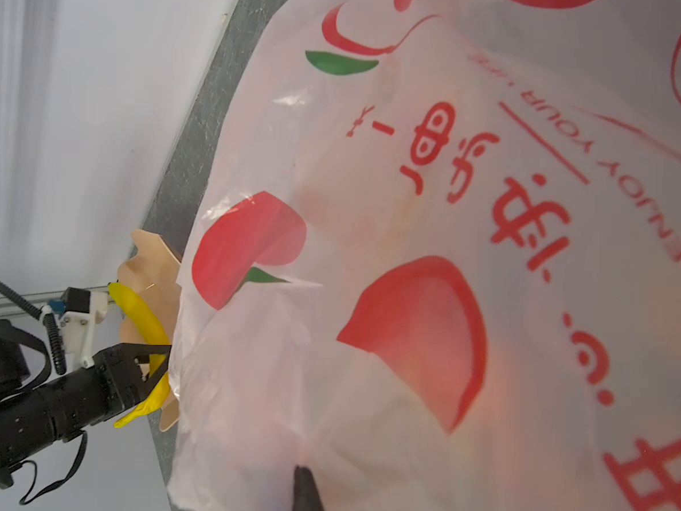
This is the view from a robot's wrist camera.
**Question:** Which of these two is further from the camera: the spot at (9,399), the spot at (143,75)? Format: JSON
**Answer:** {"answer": "spot at (143,75)"}

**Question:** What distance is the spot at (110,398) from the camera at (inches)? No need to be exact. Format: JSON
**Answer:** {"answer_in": 15}

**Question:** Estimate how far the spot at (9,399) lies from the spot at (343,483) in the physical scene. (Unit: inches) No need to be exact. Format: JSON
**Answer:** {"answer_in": 16}

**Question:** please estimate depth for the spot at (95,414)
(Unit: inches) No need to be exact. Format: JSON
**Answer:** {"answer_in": 14}

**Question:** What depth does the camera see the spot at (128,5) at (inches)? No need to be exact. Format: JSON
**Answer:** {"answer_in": 16}

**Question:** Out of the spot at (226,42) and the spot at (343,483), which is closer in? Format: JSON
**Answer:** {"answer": "spot at (343,483)"}

